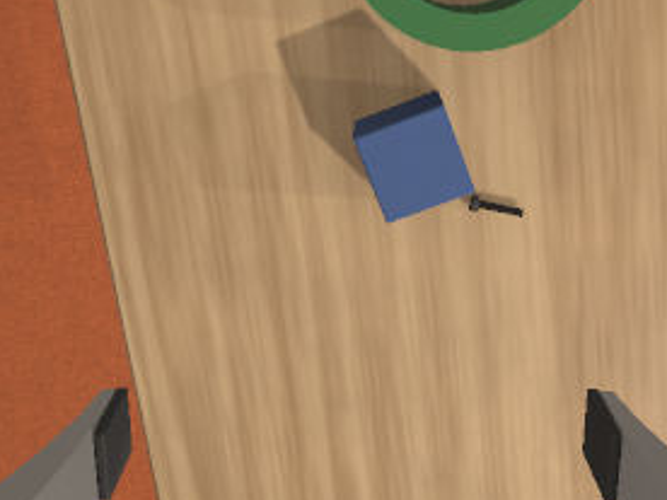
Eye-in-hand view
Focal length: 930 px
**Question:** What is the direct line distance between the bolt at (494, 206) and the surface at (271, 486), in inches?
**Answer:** about 7.2 inches

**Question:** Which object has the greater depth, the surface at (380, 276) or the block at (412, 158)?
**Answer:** the surface at (380, 276)

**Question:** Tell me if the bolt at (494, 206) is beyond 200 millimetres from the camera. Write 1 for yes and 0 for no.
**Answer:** 1

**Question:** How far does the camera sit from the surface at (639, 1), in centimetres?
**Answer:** about 39.1 centimetres

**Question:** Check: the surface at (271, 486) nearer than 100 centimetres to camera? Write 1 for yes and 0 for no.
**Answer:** 1

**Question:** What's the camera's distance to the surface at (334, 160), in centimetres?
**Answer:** about 41.9 centimetres

